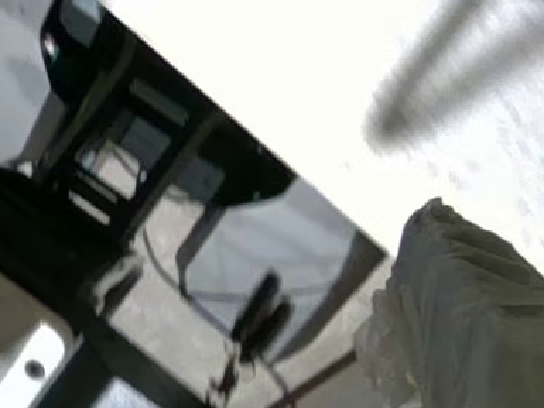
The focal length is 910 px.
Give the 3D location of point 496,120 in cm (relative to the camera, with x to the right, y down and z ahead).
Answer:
(5.8, -2.2, 27.2)

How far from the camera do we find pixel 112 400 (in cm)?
42.2

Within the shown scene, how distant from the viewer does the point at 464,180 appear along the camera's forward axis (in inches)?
11.15

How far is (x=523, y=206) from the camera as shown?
283 mm

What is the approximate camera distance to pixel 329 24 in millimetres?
269

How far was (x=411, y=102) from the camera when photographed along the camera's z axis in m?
0.275

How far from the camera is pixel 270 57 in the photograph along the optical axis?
10.95 inches

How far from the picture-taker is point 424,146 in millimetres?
281

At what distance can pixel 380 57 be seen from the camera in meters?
0.270

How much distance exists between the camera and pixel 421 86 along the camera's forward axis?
0.272 metres
